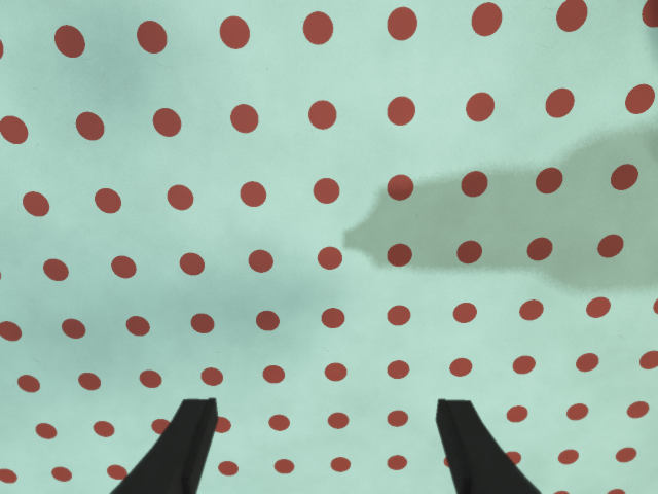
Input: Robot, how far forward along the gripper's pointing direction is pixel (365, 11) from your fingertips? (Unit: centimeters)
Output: 10.8 cm.
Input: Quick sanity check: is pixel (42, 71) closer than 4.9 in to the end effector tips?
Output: Nope.
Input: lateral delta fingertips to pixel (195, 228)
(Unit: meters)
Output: 0.064 m left.
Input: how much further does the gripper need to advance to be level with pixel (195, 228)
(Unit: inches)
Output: 4.2 in.
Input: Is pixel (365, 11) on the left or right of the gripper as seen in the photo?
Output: Right.
